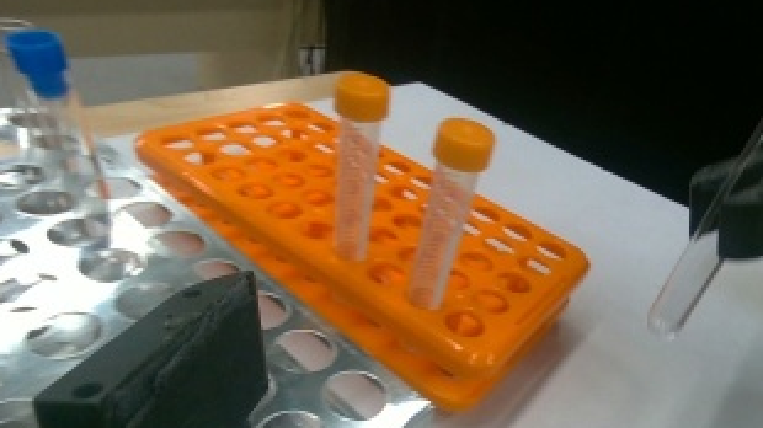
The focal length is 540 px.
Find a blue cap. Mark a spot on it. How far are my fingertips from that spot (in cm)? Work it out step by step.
Where the fingertips would meet: pixel (509, 292), depth ≈ 11.2 cm
Blue cap: pixel (38, 50), depth ≈ 18.3 cm
Ahead = object depth − fingertip depth = 18.3 − 11.2 = 7.1 cm
Right of the fingertips ≈ -15.6 cm
Down from the fingertips ≈ -8.2 cm
Total distance = √(ahead² + right² + down²) = √(7.1² + (-15.6)² + (-8.2)²) = 19.0 cm
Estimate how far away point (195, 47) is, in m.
1.530
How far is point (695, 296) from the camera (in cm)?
19.4
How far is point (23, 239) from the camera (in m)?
0.178
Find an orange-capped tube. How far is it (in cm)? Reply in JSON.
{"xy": [463, 143], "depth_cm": 18.4}
